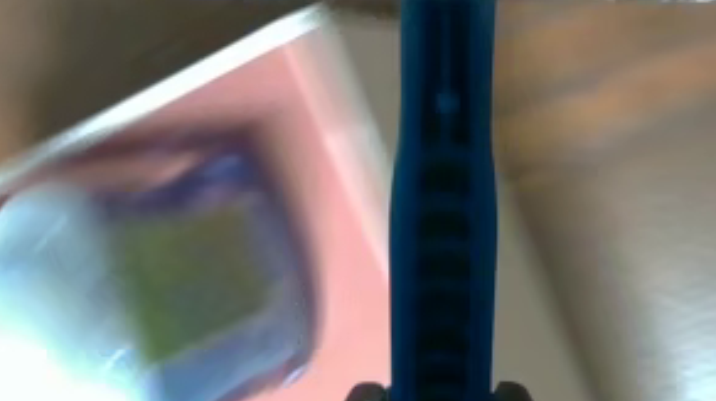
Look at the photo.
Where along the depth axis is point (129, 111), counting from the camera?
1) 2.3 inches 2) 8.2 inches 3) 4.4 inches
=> 2
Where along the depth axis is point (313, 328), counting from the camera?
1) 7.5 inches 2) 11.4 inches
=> 2
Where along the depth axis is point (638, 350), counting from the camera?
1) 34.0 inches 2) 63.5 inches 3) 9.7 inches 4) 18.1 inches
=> 3
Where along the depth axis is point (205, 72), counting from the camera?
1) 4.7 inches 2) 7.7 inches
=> 2
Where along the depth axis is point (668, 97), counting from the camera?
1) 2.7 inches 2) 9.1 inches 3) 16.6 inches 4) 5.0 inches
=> 2
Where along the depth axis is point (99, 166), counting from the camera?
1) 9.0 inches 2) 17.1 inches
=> 1
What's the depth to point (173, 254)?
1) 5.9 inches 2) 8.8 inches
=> 2
